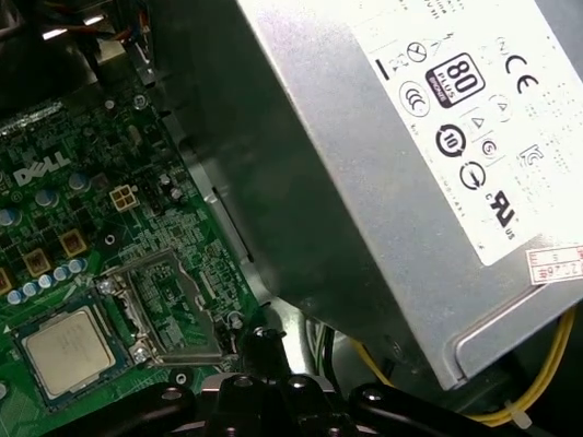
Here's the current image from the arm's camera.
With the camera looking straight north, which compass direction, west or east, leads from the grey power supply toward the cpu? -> west
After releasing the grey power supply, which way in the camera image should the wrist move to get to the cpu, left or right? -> left
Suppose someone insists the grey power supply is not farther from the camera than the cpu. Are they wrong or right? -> right
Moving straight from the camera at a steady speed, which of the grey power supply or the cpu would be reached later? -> the cpu
